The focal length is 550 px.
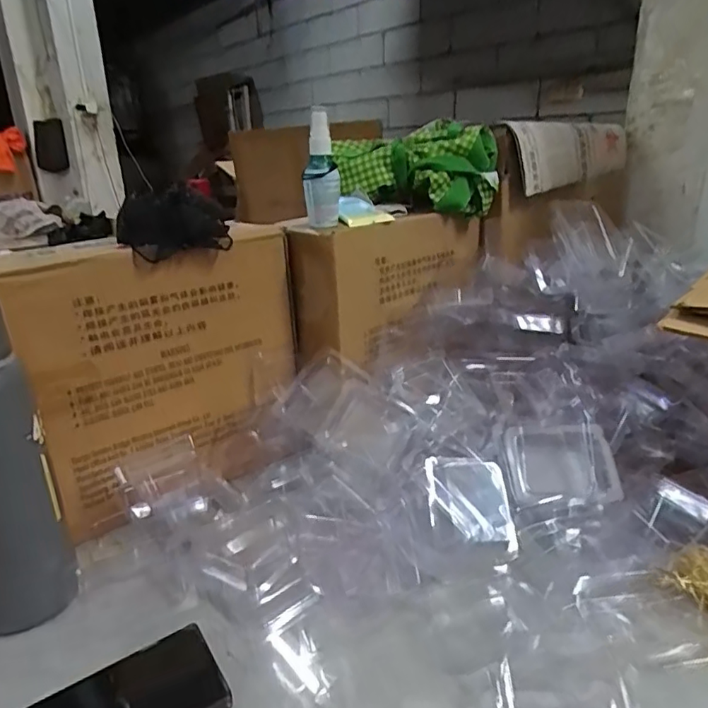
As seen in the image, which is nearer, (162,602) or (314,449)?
(162,602)

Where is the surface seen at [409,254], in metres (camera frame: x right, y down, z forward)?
(0.067, -0.121, 0.660)

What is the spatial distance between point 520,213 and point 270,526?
532mm

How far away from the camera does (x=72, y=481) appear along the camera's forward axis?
1.728 feet

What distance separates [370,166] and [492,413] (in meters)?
0.351

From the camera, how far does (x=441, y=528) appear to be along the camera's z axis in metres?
0.471

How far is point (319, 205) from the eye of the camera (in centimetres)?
59.9

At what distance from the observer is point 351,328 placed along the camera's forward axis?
614 millimetres

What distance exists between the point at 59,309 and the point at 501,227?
0.536m

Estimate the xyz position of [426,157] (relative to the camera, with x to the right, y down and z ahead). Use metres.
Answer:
(0.089, -0.242, 0.675)

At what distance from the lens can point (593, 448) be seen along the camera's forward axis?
0.519m

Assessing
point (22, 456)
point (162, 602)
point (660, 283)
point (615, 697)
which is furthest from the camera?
point (660, 283)

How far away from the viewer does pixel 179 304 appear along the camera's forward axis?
547 millimetres

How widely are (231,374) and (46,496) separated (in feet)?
0.730

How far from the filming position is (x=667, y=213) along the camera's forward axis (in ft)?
2.978

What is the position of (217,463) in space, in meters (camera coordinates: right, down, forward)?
(-0.149, 0.119, 0.596)

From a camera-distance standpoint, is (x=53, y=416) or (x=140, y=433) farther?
(x=140, y=433)

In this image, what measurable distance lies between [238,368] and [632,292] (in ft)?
1.481

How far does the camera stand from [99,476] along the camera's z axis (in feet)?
1.763

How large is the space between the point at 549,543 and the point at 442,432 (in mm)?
149

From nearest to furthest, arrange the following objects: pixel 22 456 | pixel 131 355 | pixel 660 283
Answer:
pixel 22 456 < pixel 131 355 < pixel 660 283

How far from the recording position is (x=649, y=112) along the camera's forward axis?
89.0cm

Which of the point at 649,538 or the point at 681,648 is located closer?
the point at 681,648
